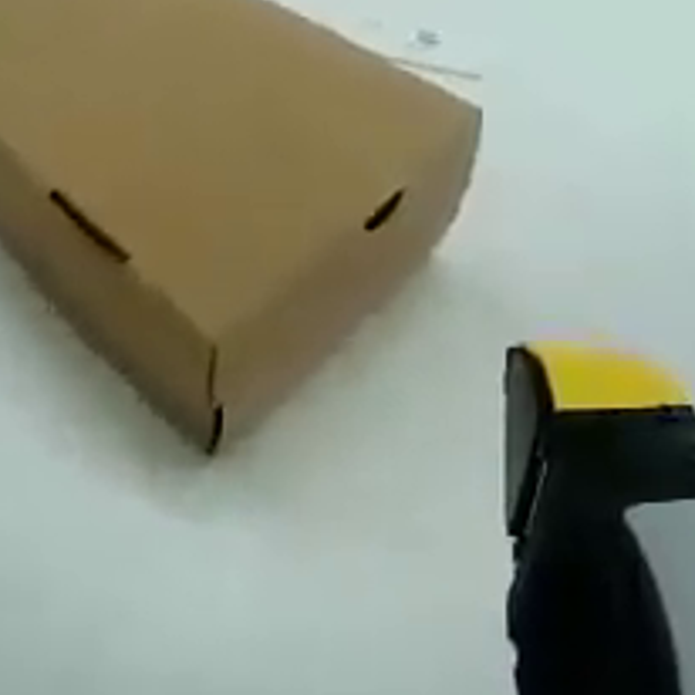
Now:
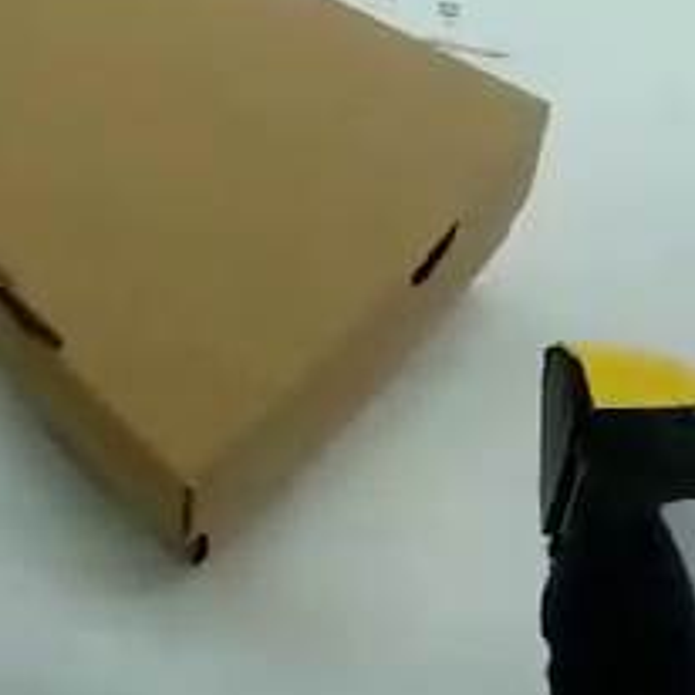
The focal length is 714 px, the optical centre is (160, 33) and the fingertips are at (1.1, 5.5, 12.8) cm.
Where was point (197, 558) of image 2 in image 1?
[211, 441]
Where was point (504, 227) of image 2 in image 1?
[453, 205]
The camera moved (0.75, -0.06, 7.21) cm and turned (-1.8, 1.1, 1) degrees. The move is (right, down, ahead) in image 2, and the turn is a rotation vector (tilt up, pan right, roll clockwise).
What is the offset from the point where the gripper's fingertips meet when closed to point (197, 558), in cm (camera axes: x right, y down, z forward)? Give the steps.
In image 1: (211, 441)
Lens distortion: too large to triangulate
Estimated depth ≈ 15.6 cm
Right of the camera ≈ 1.0 cm
Down from the camera ≈ 14.4 cm
Offset = (right, down, depth) − fingertips = (1.0, 14.4, 15.6) − (1.1, 5.5, 12.8) = (-0.1, 8.9, 2.8) cm
Between the fingers? no
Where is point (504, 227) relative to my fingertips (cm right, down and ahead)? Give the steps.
In image 1: (453, 205)
Lens distortion: too large to triangulate
Estimated depth ≈ 20.2 cm
Right of the camera ≈ 10.9 cm
Down from the camera ≈ 6.2 cm
Offset = (right, down, depth) − fingertips = (10.9, 6.2, 20.2) − (1.1, 5.5, 12.8) = (9.8, 0.7, 7.4) cm
Between the fingers? no
